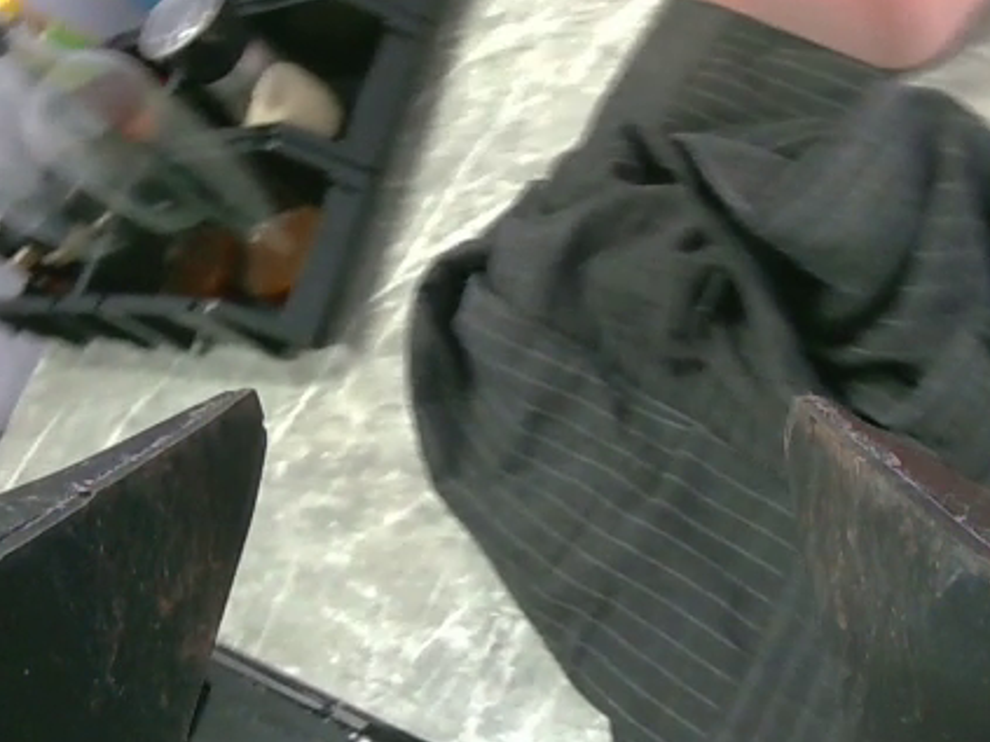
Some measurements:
What's the depth to the dark striped cloth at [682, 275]?
Roughly 395 mm.
Should you shift left or right to be lined up with the dark striped cloth?
Right.
